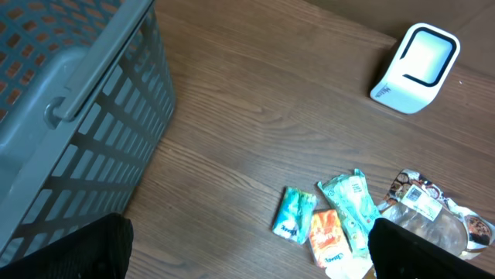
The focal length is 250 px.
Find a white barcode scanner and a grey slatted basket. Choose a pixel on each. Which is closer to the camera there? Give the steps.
White barcode scanner: at (406, 89), depth: about 41.1 cm
Grey slatted basket: at (88, 97), depth: about 16.3 cm
Compare the depths: 16.3 < 41.1
Closer: grey slatted basket
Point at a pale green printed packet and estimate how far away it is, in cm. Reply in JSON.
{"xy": [344, 190], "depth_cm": 40.3}
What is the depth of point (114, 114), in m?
0.23
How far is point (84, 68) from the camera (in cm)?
15.9
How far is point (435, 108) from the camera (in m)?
0.47
